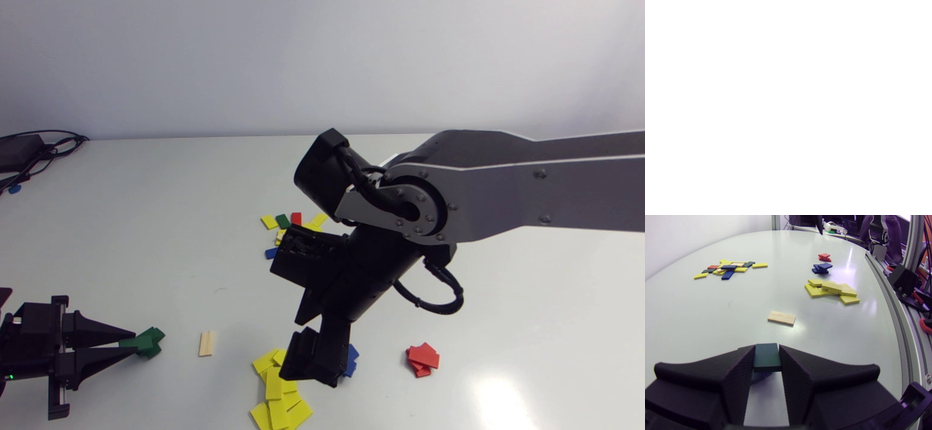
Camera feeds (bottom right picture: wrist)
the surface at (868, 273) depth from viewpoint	378 mm
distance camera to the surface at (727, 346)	167 mm
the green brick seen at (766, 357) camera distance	138 mm
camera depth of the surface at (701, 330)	182 mm
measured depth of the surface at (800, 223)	1241 mm
